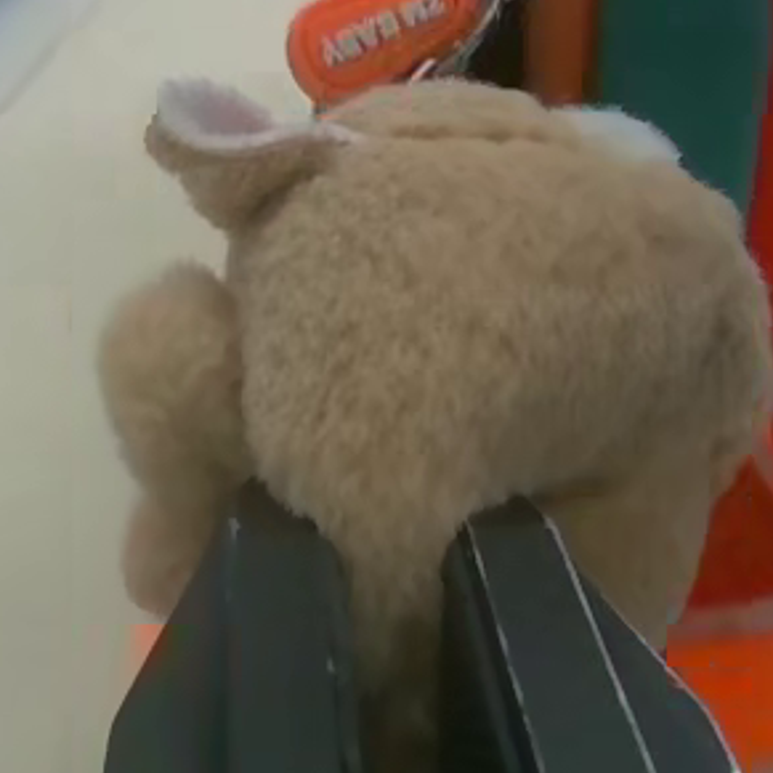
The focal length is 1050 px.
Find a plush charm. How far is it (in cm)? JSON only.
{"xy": [482, 298], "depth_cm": 8.3}
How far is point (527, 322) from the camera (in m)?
0.083
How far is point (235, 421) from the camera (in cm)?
8.8
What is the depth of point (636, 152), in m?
0.093
